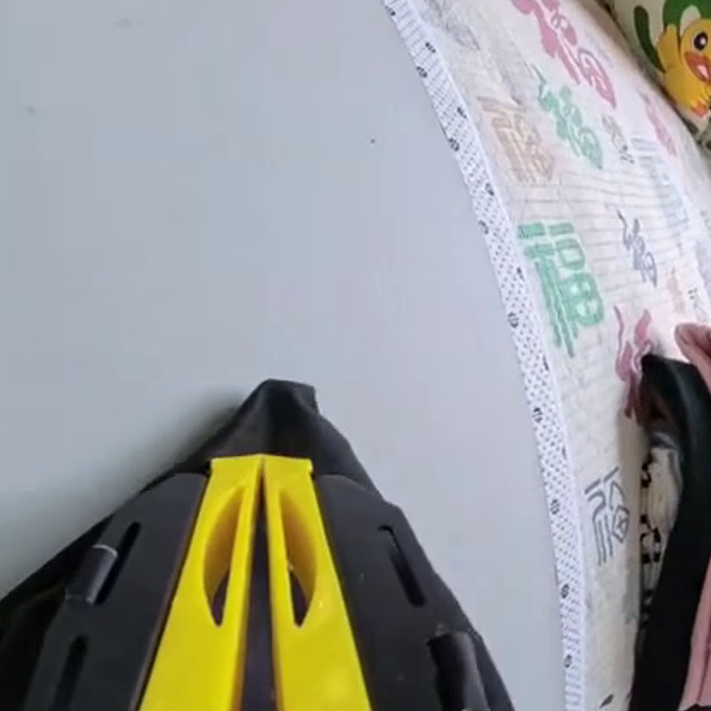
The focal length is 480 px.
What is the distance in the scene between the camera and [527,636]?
0.975 feet

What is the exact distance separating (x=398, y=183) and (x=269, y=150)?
8.8cm

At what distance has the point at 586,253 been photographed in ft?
1.477

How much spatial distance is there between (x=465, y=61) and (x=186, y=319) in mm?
384

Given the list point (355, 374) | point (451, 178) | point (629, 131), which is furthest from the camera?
point (629, 131)

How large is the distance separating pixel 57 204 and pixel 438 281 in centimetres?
21.4

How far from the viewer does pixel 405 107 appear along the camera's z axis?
1.083 ft

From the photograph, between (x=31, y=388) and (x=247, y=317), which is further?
(x=247, y=317)

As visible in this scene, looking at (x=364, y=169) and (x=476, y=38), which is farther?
(x=476, y=38)

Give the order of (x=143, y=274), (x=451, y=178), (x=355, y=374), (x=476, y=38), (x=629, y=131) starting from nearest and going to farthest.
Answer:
1. (x=143, y=274)
2. (x=355, y=374)
3. (x=451, y=178)
4. (x=476, y=38)
5. (x=629, y=131)

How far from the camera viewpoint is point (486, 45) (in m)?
0.453

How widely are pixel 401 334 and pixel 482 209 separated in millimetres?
145

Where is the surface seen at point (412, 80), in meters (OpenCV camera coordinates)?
(0.050, -0.210, 0.346)

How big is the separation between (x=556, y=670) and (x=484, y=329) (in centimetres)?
26.9

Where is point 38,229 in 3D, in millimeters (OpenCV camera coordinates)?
(-131, -60, 176)

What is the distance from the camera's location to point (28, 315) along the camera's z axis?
0.166 m

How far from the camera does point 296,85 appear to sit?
0.278 meters

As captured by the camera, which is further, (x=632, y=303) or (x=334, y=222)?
(x=632, y=303)

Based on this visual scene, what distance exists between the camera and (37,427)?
158 millimetres

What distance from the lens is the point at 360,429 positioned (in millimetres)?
243

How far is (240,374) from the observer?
21.2 cm

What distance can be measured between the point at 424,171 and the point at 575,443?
23.8 cm

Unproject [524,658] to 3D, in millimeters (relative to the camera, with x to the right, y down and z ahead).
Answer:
(130, 205, 292)
